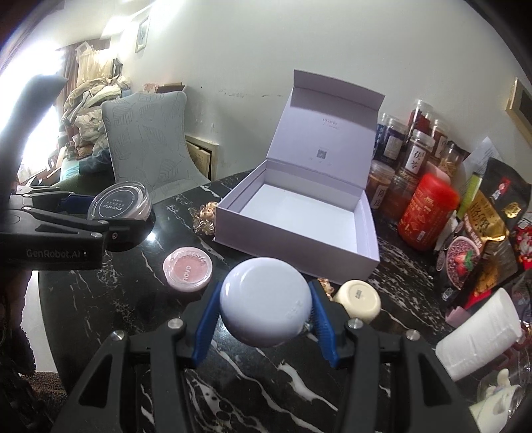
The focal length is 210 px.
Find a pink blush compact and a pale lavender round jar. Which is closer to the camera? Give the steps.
Pink blush compact: pixel (188, 270), depth: about 20.4 cm
Pale lavender round jar: pixel (264, 306), depth: about 9.0 cm
Comparison: 9.0 < 20.4
Closer to the camera: pale lavender round jar
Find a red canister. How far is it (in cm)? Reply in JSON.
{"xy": [427, 213], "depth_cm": 30.8}
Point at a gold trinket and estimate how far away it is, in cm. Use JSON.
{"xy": [204, 216], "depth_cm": 27.1}
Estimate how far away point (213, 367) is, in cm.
15.7
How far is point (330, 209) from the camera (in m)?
0.408
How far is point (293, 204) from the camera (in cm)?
39.5
